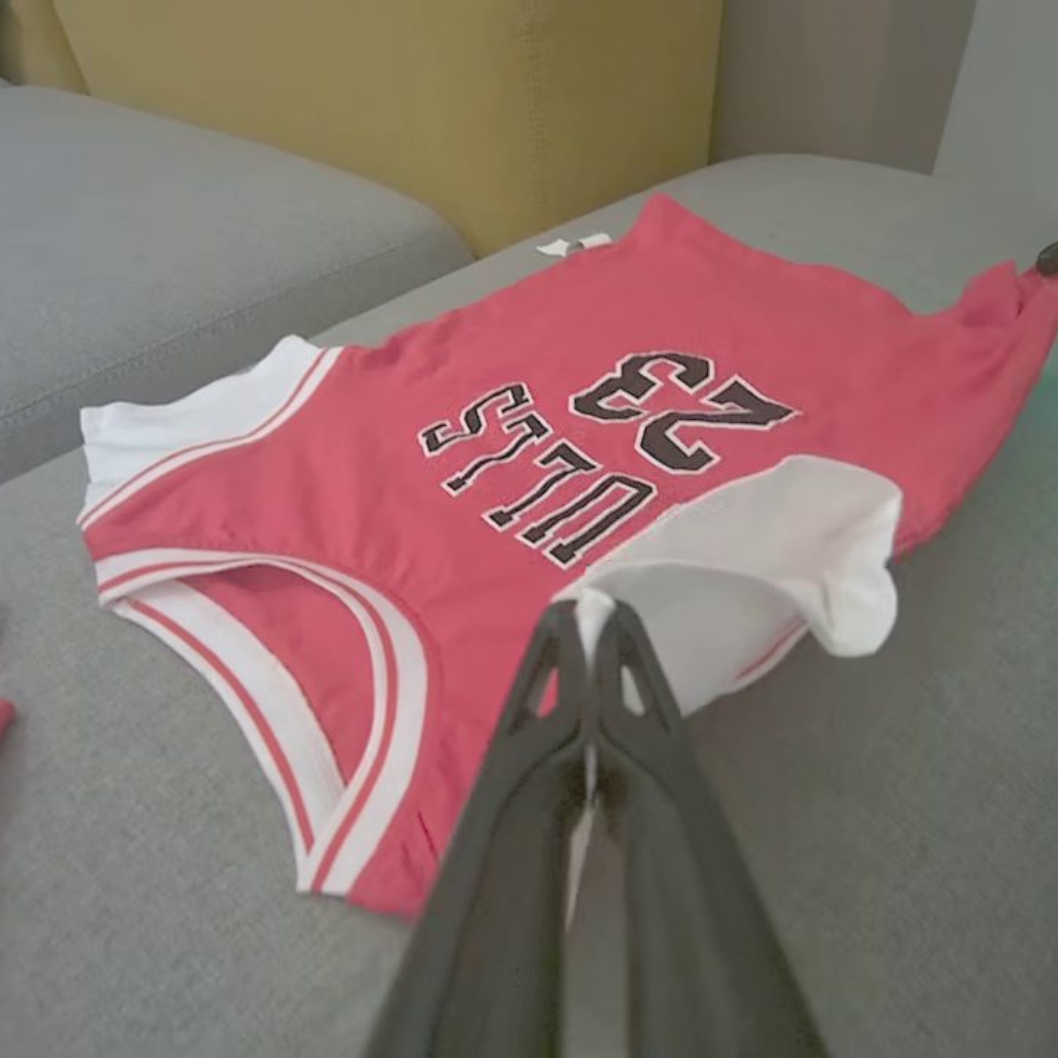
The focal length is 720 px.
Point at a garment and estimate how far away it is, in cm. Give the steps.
Pixel: (648, 435)
Opposite edges: (206, 678), (1040, 366)
Apparent span = √((1040 − 206)² + (678 − 366)²) = 890 px
Physical span ≈ 37.0 cm
Distance = focal length × physical span ÷ apparent span = 720 × 37.0 ÷ 890 = 29.9 cm
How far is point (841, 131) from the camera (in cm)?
76.1
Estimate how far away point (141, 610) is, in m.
0.274
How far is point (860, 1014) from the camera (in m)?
0.196
